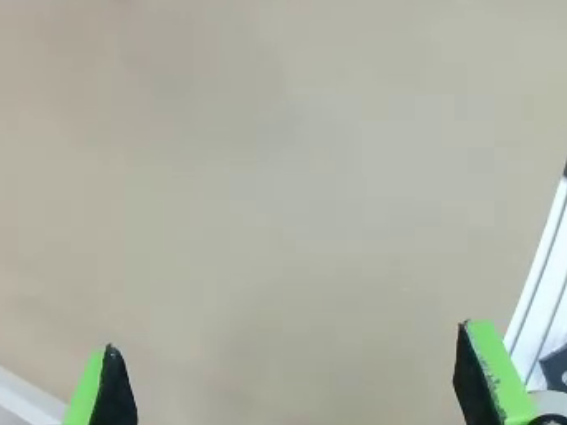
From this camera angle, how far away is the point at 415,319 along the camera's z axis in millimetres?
439

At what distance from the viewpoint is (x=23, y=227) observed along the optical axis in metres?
0.457

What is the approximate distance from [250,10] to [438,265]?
0.252 metres

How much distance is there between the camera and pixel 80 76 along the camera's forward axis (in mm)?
469

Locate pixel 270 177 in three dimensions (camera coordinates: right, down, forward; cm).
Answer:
(-1.0, -2.6, 45.4)

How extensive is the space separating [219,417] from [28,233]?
210 millimetres

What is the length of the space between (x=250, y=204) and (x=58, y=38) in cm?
22.0

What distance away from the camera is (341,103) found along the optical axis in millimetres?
458

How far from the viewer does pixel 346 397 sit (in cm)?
43.4

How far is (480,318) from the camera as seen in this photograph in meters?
0.437

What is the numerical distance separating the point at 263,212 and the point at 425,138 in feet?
0.451

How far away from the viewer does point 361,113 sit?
1.498ft

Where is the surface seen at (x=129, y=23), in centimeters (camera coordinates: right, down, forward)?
(-12.8, -15.7, 47.2)

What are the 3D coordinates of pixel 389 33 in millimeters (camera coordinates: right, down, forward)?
(86, -143, 463)

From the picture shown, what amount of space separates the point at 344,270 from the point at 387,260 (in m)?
0.033

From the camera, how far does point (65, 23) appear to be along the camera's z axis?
47.5cm

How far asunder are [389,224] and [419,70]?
0.125 m

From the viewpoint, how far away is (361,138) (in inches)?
17.89
